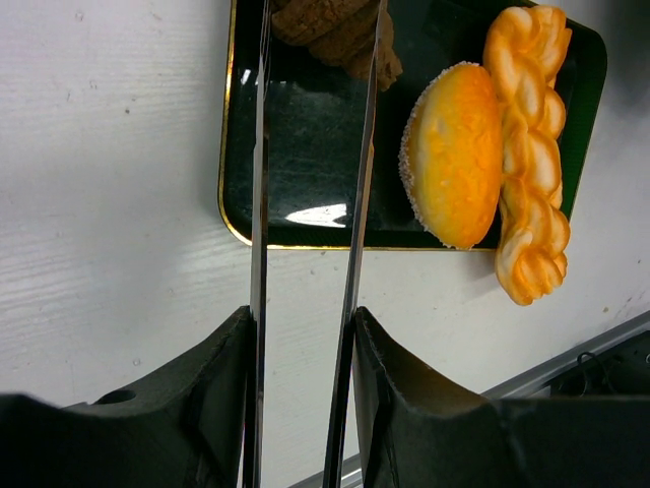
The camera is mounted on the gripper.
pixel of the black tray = (300, 153)
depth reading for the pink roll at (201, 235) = pink roll not found
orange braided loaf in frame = 1
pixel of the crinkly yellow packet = crinkly yellow packet not visible
